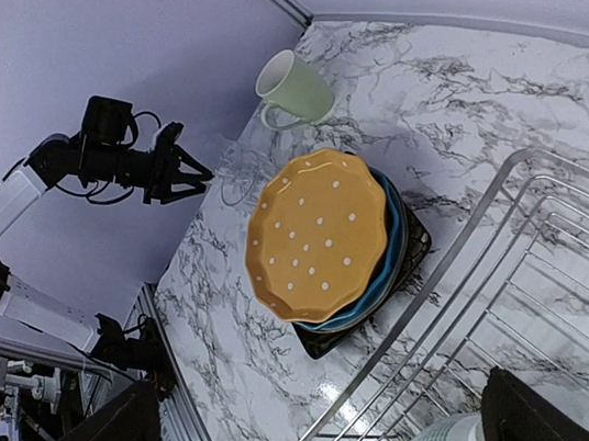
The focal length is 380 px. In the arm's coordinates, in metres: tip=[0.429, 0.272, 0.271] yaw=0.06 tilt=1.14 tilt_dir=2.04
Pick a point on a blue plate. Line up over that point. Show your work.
Blue plate: at (390, 249)
Spot straight below the gripper: (520, 389)
Offset right in the picture ~ -0.089 m
Offset up in the picture ~ 0.143 m
Picture right, in the arm's axes = (cos(yaw), sin(yaw)) = (cos(0.06), sin(0.06)) = (0.998, 0.060)
Picture up, in the arm's axes = (-sin(yaw), cos(yaw)) = (-0.060, 0.998)
Move = offset right * picture right + offset up * picture up = -0.089 * (0.998, 0.060) + 0.143 * (-0.060, 0.998) = (-0.097, 0.137) m
Goal = tip + move = (0.429, 0.272) + (-0.097, 0.137) = (0.332, 0.409) m
Distance to move = sqrt((-0.097)**2 + 0.137**2) = 0.168 m
Lined up already (within 0.02 m)? 0.168 >= 0.02, so no
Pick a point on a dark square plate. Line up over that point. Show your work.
Dark square plate: at (334, 343)
Spot straight below the gripper: (520, 389)
Offset right in the picture ~ -0.181 m
Offset up in the picture ~ 0.070 m
Picture right, in the arm's axes = (cos(yaw), sin(yaw)) = (cos(0.06), sin(0.06)) = (0.998, 0.060)
Picture up, in the arm's axes = (-sin(yaw), cos(yaw)) = (-0.060, 0.998)
Move = offset right * picture right + offset up * picture up = -0.181 * (0.998, 0.060) + 0.070 * (-0.060, 0.998) = (-0.185, 0.059) m
Goal = tip + move = (0.429, 0.272) + (-0.185, 0.059) = (0.244, 0.331) m
Distance to move = sqrt((-0.185)**2 + 0.059**2) = 0.194 m
Lined up already (within 0.02 m)? 0.194 >= 0.02, so no
